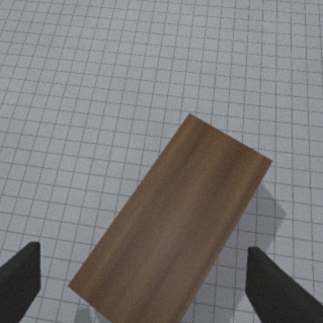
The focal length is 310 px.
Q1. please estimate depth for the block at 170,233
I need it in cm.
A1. 12.4cm.

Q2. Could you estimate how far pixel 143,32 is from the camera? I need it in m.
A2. 0.186m.

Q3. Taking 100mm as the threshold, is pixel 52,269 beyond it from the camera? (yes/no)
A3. Yes.

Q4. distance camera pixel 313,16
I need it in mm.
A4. 188mm.

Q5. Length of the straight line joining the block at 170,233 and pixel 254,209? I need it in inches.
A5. 2.0in.

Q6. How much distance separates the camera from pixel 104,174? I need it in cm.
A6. 15.8cm.

